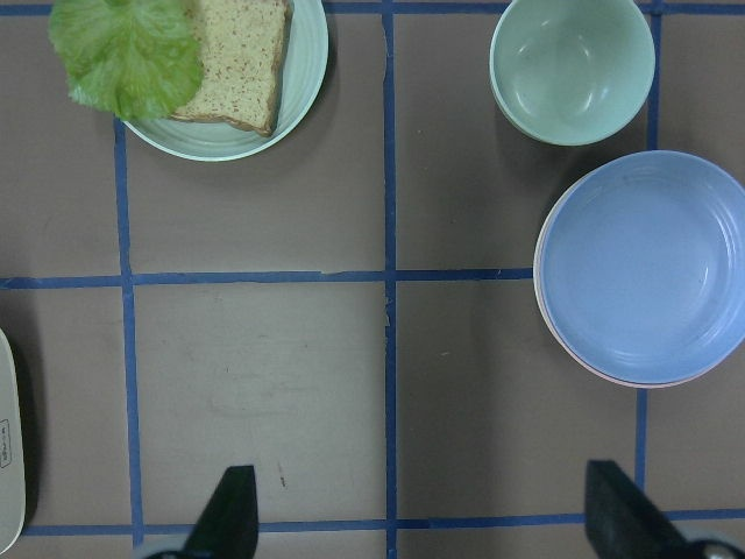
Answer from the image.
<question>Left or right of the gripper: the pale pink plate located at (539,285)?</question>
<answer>I'm going with right.</answer>
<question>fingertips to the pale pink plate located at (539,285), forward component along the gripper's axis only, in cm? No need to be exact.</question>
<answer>Roughly 32 centimeters ahead of the tips.</answer>
